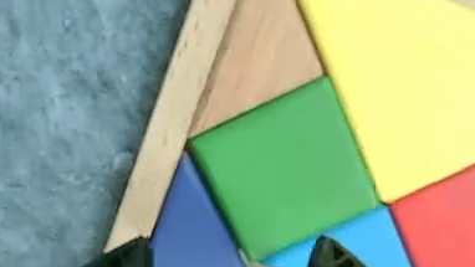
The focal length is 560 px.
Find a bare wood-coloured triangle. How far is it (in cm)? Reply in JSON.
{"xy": [264, 37], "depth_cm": 12.4}
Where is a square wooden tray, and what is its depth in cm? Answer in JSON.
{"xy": [213, 31], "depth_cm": 12.3}
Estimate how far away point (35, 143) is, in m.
0.139
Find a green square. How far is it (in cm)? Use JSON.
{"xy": [282, 168], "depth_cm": 13.1}
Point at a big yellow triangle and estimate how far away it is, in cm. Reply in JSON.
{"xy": [438, 51], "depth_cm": 12.6}
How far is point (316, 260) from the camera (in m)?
0.115
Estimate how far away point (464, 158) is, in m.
0.133
